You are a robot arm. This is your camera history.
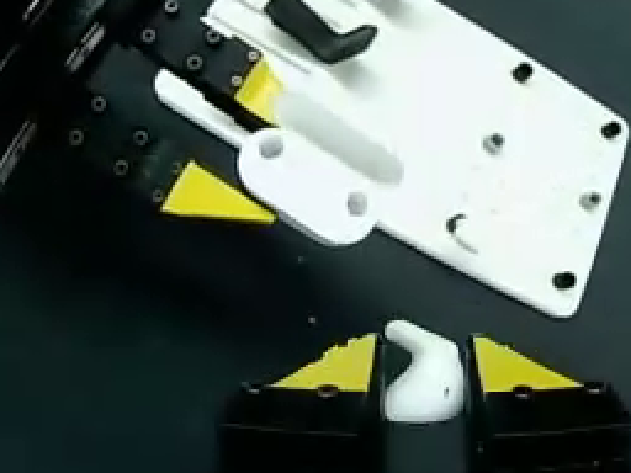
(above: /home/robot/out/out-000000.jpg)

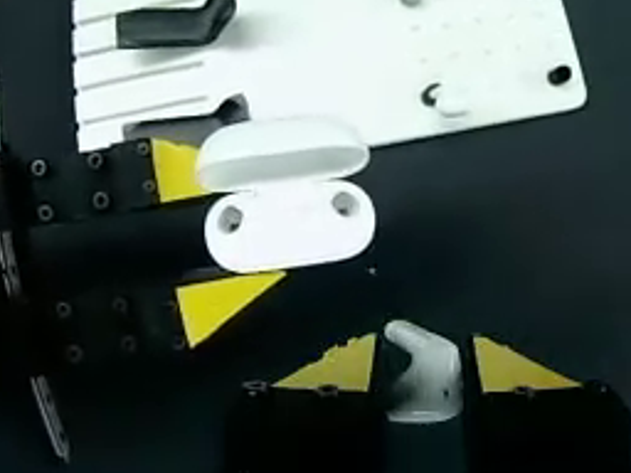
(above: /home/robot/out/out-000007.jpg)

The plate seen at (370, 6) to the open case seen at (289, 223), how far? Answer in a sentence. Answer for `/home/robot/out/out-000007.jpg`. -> The direct distance between the plate seen at (370, 6) and the open case seen at (289, 223) works out to 17.8 cm.
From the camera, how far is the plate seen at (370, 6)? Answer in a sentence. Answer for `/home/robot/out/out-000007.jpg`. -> The range from the camera to the plate seen at (370, 6) is 27.0 cm.
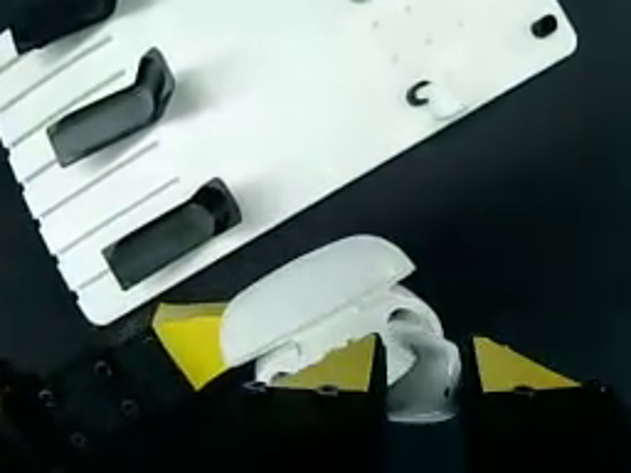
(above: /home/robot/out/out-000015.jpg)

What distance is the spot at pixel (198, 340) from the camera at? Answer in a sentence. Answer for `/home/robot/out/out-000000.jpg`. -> In camera coordinates, the spot at pixel (198, 340) has a depth of 28.6 cm.
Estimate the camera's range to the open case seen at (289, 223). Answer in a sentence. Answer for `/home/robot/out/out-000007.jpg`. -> The open case seen at (289, 223) has a depth from the camera of 15.0 cm.
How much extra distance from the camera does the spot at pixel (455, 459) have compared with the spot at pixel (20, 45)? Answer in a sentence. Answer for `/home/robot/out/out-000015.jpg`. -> Relative to the camera, the spot at pixel (455, 459) is deeper than the spot at pixel (20, 45) by 6.3 cm.
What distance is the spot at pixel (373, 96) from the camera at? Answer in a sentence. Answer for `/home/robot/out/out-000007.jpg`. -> The spot at pixel (373, 96) sits 27.3 cm from the camera.
